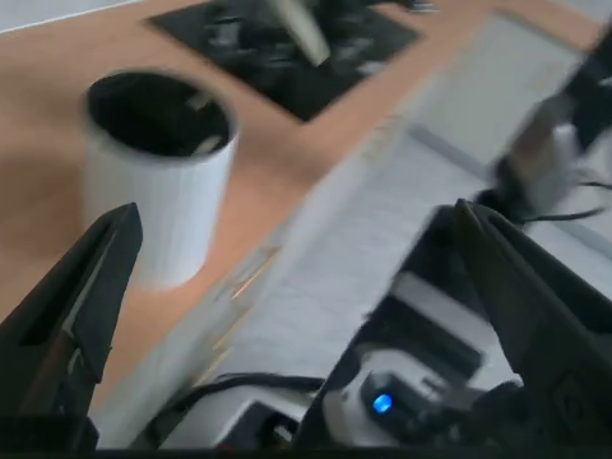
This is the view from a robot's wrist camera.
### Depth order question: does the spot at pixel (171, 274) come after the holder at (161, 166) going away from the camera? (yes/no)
yes

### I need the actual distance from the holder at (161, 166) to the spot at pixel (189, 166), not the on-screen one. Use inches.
Estimated: 0.9 inches.

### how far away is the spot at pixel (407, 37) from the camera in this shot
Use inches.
The camera is 49.4 inches from the spot at pixel (407, 37).

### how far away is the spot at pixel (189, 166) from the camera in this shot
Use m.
Its depth is about 0.344 meters.

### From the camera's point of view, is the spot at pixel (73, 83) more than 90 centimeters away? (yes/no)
no

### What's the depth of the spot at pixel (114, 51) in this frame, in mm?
754 millimeters or so.

